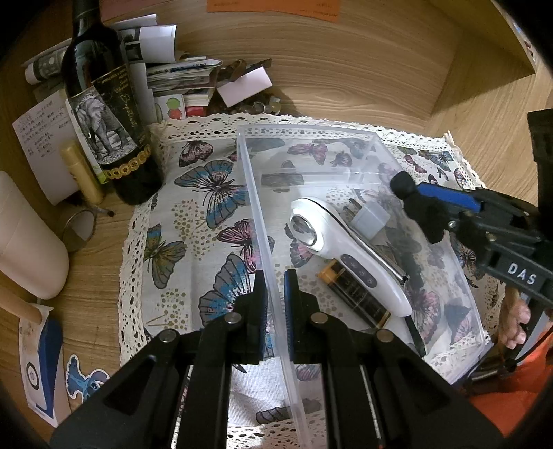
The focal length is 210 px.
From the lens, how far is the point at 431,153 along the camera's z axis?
1.175 feet

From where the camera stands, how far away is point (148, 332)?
139 millimetres

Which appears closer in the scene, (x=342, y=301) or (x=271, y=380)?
(x=271, y=380)

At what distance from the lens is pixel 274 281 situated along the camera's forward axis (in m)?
0.109

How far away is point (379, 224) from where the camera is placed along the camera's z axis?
0.191 metres

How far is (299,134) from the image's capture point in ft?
0.663

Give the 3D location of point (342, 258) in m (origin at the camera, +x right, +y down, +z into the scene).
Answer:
(0.056, 0.030, 0.174)

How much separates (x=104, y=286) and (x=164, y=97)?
8.82 inches

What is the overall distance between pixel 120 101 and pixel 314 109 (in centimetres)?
34.1

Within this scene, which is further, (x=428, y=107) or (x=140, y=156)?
(x=428, y=107)

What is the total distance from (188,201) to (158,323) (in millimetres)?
132

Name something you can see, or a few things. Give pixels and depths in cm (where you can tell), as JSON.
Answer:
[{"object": "butterfly cloth", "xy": [194, 221], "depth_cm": 20.8}, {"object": "clear plastic bin", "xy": [359, 145]}, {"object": "dark battery", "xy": [356, 297], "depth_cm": 16.6}, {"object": "cream mug", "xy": [24, 242]}, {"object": "small grey plug", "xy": [372, 219], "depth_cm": 19.4}, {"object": "small round mirror", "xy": [80, 230]}]

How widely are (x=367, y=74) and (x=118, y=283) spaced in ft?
1.667

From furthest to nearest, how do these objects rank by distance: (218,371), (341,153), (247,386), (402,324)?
(341,153)
(402,324)
(247,386)
(218,371)

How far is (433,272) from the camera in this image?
201mm

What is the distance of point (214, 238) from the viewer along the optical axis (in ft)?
0.656

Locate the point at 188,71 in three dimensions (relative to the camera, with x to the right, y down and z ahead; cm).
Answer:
(-10.0, -17.3, 18.2)

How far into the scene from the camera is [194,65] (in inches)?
7.28
